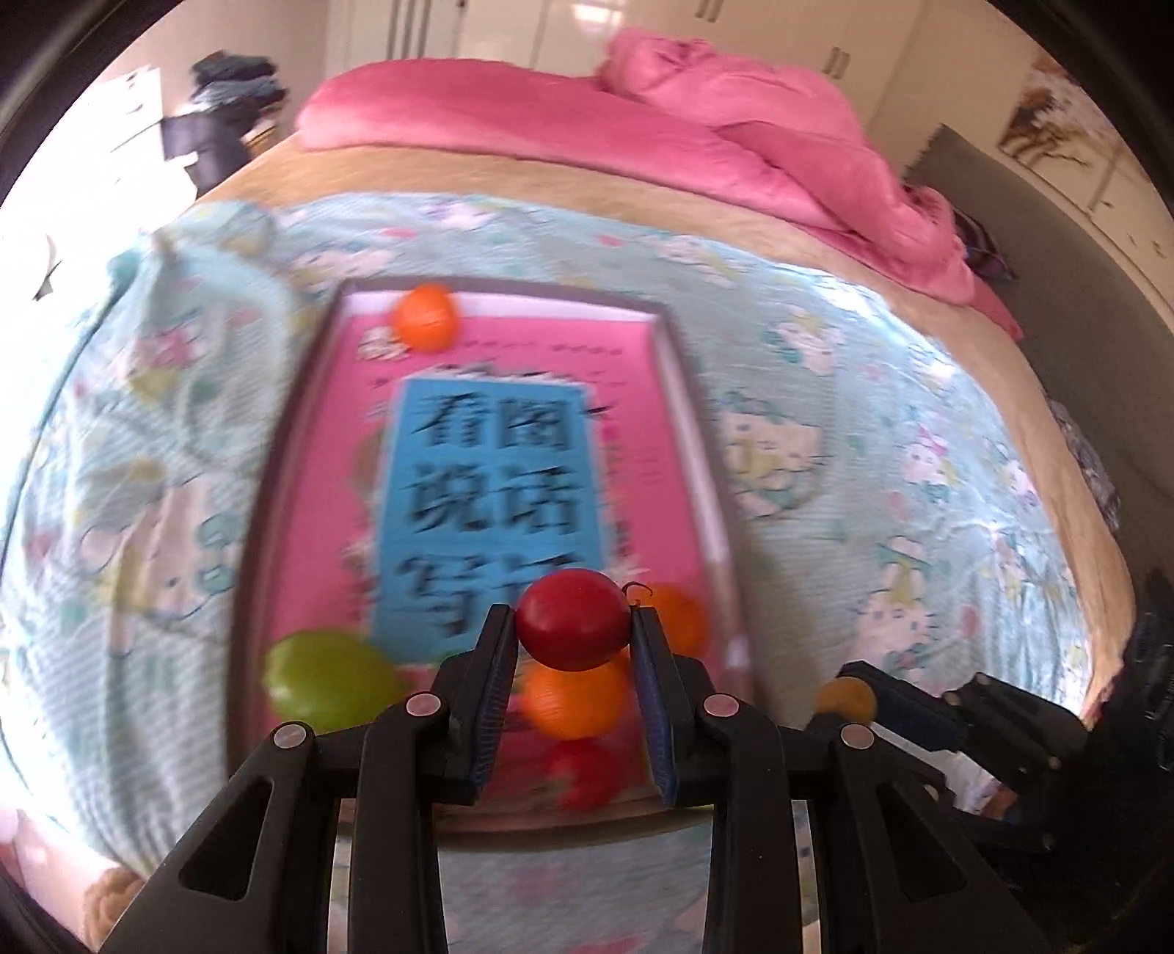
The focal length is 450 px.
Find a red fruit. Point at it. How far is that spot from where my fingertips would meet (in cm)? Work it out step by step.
Where the fingertips would meet: pixel (577, 620), depth ≈ 13.1 cm
Red fruit: pixel (574, 621), depth ≈ 11.1 cm
Forward = object depth − fingertip depth = 11.1 − 13.1 = -2.0 cm
Right of the fingertips ≈ -0.1 cm
Down from the fingertips ≈ -0.5 cm
Distance = √(forward² + right² + down²) = √((-2.0)² + (-0.1)² + (-0.5)²) = 2.1 cm
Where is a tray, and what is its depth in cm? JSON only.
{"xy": [679, 384], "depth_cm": 27.3}
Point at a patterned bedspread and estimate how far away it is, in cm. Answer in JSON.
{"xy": [881, 441], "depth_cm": 33.8}
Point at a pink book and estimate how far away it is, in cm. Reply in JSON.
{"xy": [485, 456], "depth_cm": 23.1}
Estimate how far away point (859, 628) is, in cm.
23.8
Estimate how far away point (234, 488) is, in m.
0.188
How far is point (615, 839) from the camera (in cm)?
12.9
